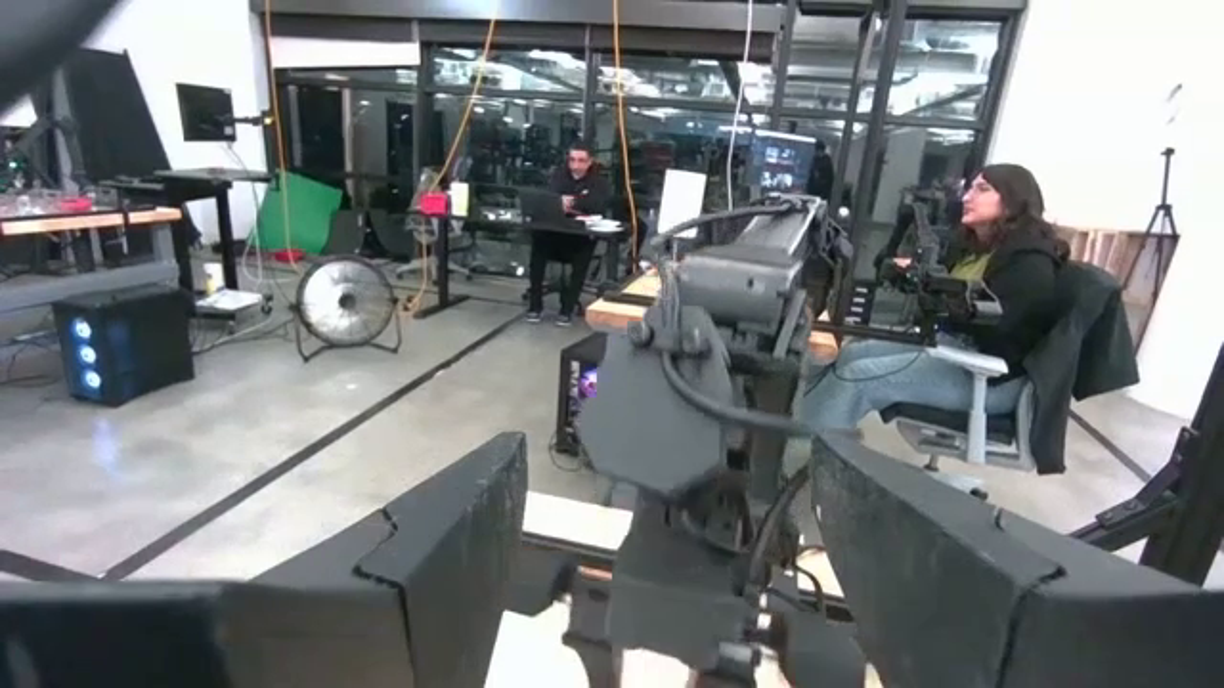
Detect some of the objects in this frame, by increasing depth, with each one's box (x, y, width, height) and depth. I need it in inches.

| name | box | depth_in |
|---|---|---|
| office chair | [880, 262, 241, 231] | 73.2 |
| white board | [658, 168, 50, 71] | 100.1 |
| black computer tower | [54, 285, 139, 122] | 114.1 |
| computer monitor | [748, 130, 67, 63] | 125.4 |
| black standing desk | [153, 168, 120, 122] | 138.0 |
| computer monitor | [176, 84, 59, 57] | 139.3 |
| black tripod | [1123, 147, 57, 161] | 143.4 |
| silver drum fan | [295, 256, 107, 105] | 144.6 |
| black jacket | [549, 164, 63, 52] | 166.7 |
| red box | [419, 191, 29, 25] | 174.3 |
| black standing desk | [409, 210, 216, 109] | 176.7 |
| green panel | [258, 174, 84, 80] | 194.8 |

